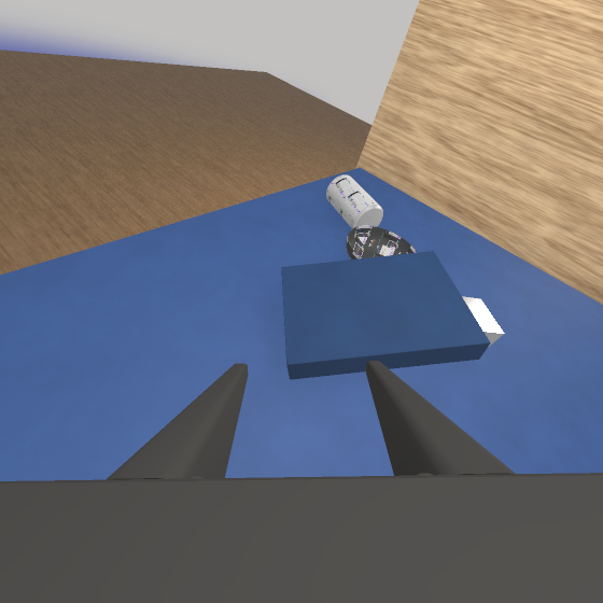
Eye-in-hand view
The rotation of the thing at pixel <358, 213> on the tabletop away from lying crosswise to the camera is 65°.
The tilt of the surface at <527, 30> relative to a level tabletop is 90°.
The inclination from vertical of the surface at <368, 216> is 1°.
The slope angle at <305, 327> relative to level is 18°.
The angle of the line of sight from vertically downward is 46°.
